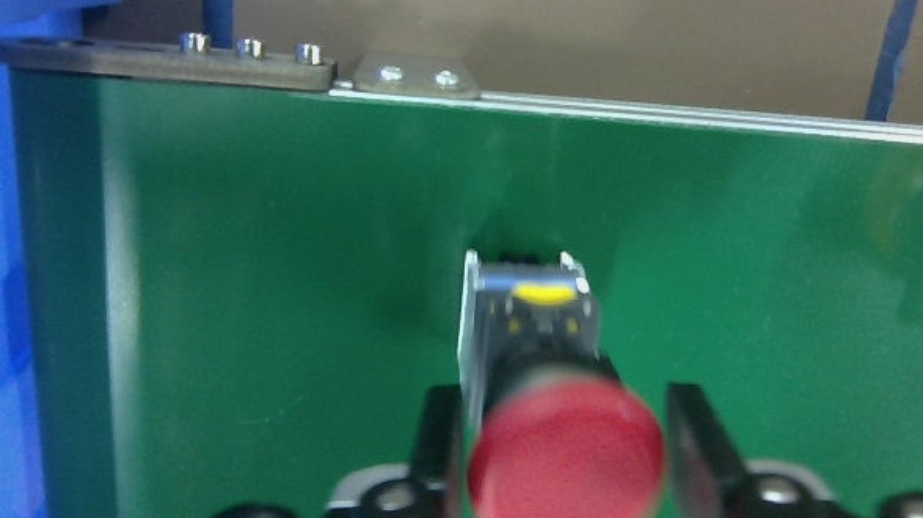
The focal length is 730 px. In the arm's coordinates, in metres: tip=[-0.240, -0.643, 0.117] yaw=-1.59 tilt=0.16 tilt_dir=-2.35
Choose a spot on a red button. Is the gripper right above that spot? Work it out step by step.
Red button: pixel (570, 455)
Where the gripper would land: (563, 428)
Error right in the picture ≈ -0.001 m
Error up in the picture ≈ 0.004 m
Picture right, in the arm's axes = (cos(yaw), sin(yaw)) = (cos(-1.59), sin(-1.59)) = (-0.019, -1.000)
Picture up, in the arm's axes = (-sin(yaw), cos(yaw)) = (1.000, -0.019)
Move = error right × picture right + error up × picture up = -0.001 × (-0.019, -1.000) + 0.004 × (1.000, -0.019) = (0.004, 0.001) m
New position = tip + move = (-0.240, -0.643) + (0.004, 0.001) = (-0.236, -0.642) m
Distance to move = √(0.004² + 0.001²) = 0.004 m
Lined up (within 0.02 m)? 0.004 < 0.02, so yes
